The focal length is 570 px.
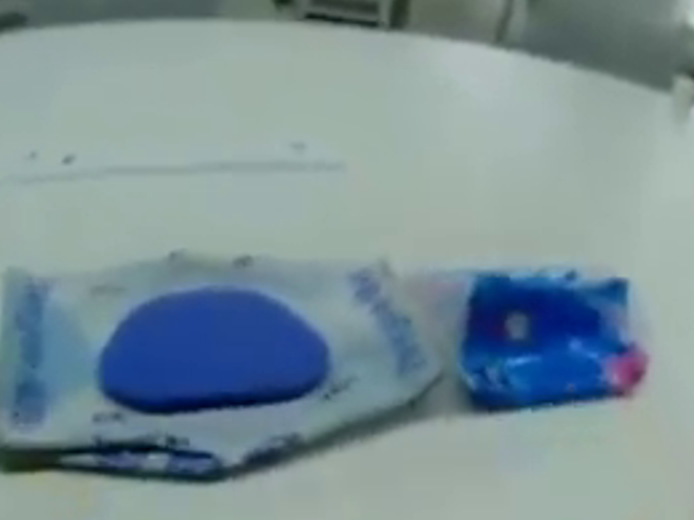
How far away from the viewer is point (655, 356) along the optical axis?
13.47 inches

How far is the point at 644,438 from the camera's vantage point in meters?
0.279

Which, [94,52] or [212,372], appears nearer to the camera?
[212,372]

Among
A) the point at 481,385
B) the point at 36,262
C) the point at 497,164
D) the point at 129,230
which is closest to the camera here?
the point at 481,385

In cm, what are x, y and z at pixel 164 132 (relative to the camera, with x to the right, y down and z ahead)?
(-16.4, -12.1, 49.4)

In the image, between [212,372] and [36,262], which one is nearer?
[212,372]

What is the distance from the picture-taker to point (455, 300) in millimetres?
296

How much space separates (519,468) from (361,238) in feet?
0.637

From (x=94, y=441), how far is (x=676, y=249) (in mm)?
518

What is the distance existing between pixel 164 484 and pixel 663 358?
32.3 cm

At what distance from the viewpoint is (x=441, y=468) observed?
244 millimetres

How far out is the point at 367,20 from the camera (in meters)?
3.046

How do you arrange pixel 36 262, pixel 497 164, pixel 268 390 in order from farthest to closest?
pixel 497 164
pixel 36 262
pixel 268 390

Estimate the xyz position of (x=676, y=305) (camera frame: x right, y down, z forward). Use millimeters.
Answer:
(267, 28, 402)

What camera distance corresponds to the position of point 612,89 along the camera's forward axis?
1062 mm

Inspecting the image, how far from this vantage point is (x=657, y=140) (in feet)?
2.653

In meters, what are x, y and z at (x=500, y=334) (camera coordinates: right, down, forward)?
(0.086, 0.040, 0.308)

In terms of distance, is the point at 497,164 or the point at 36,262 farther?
the point at 497,164

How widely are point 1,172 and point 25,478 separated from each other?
0.304m

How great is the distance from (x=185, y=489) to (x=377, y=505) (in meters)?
0.081

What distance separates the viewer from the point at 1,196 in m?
0.372

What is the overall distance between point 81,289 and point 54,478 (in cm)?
10.7

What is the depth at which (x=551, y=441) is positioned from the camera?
267mm
